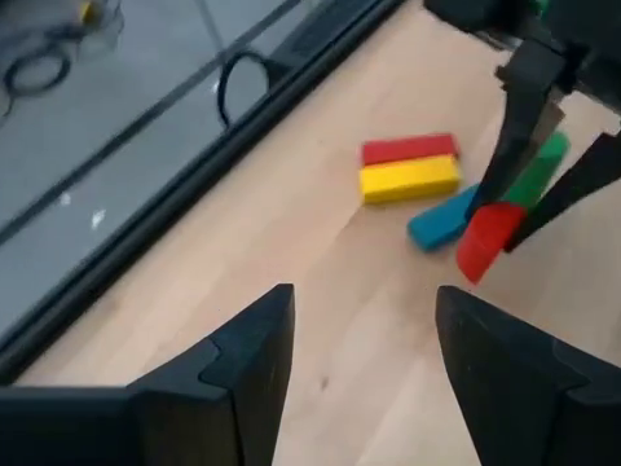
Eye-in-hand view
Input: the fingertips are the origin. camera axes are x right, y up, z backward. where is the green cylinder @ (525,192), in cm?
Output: (10.9, 4.6, -13.9)
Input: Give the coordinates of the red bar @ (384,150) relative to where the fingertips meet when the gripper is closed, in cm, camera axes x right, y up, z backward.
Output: (3.7, 8.8, -22.7)
